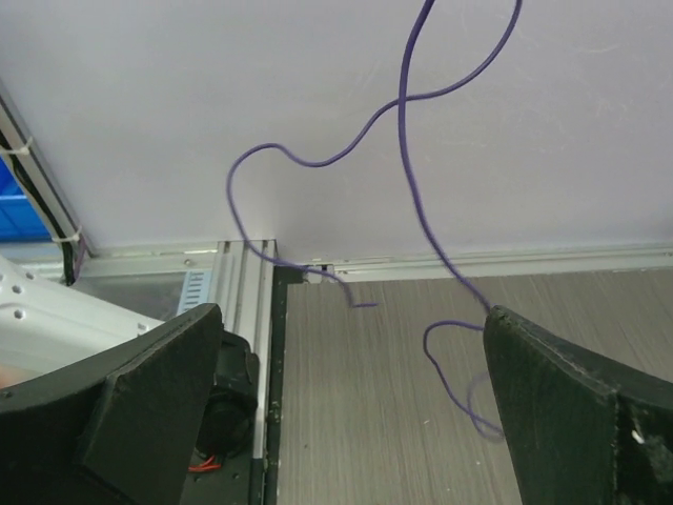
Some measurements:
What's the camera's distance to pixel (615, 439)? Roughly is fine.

Around 71 millimeters.

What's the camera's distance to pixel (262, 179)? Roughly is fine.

Around 649 millimeters.

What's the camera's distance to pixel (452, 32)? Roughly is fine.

Around 515 millimeters.

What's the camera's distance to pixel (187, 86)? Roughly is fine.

Around 551 millimeters.

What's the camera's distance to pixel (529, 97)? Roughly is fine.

Around 573 millimeters.

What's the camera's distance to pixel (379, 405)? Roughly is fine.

Around 535 millimeters.

